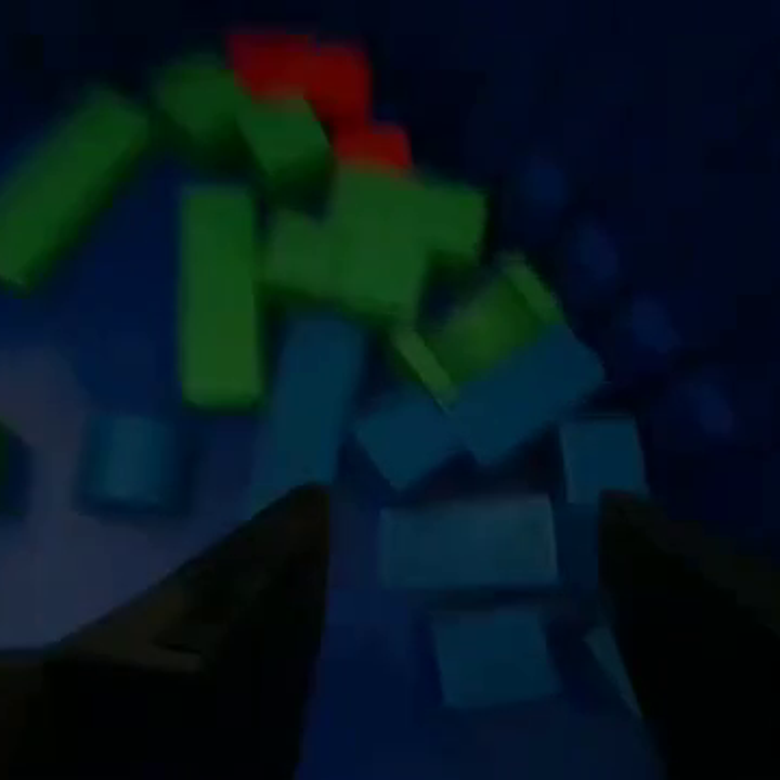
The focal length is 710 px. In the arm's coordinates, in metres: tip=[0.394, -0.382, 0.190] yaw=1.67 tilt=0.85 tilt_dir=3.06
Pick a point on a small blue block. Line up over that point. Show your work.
Small blue block: at (599, 443)
Spot straight below the gripper: (338, 638)
Gap right in the picture: about 0.079 m
Gap up in the picture: about 0.058 m
Picture right, in the arm's axes = (cos(yaw), sin(yaw)) = (cos(1.67), sin(1.67)) = (-0.099, 0.995)
Picture up, in the arm's axes = (-sin(yaw), cos(yaw)) = (-0.995, -0.099)
Move = gap right * picture right + gap up * picture up = 0.079 * (-0.099, 0.995) + 0.058 * (-0.995, -0.099) = (-0.066, 0.073) m
Goal = tip + move = (0.394, -0.382) + (-0.066, 0.073) = (0.328, -0.309) m
Length of the move = sqrt((-0.066)^2 + 0.073^2) = 0.098 m
Lined up to begin with (within 0.02 m)? 0.098 >= 0.02, so no
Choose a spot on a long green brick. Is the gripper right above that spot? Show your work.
Long green brick: at (31, 219)
Spot straight below the gripper: (338, 638)
Gap right in the picture: about -0.122 m
Gap up in the picture: about 0.140 m
Picture right, in the arm's axes = (cos(yaw), sin(yaw)) = (cos(1.67), sin(1.67)) = (-0.099, 0.995)
Picture up, in the arm's axes = (-sin(yaw), cos(yaw)) = (-0.995, -0.099)
Move = gap right * picture right + gap up * picture up = -0.122 * (-0.099, 0.995) + 0.140 * (-0.995, -0.099) = (-0.127, -0.135) m
Goal = tip + move = (0.394, -0.382) + (-0.127, -0.135) = (0.267, -0.517) m
Length of the move = sqrt((-0.127)^2 + (-0.135)^2) = 0.185 m
Lined up (within 0.02 m)? 0.185 >= 0.02, so no
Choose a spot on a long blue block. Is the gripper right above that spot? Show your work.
Long blue block: at (512, 401)
Spot straight below the gripper: (338, 638)
Gap right in the picture: about 0.052 m
Gap up in the picture: about 0.073 m
Picture right, in the arm's axes = (cos(yaw), sin(yaw)) = (cos(1.67), sin(1.67)) = (-0.099, 0.995)
Picture up, in the arm's axes = (-sin(yaw), cos(yaw)) = (-0.995, -0.099)
Move = gap right * picture right + gap up * picture up = 0.052 * (-0.099, 0.995) + 0.073 * (-0.995, -0.099) = (-0.078, 0.045) m
Goal = tip + move = (0.394, -0.382) + (-0.078, 0.045) = (0.316, -0.337) m
Length of the move = sqrt((-0.078)^2 + 0.045^2) = 0.090 m
Lined up (within 0.02 m)? 0.090 >= 0.02, so no
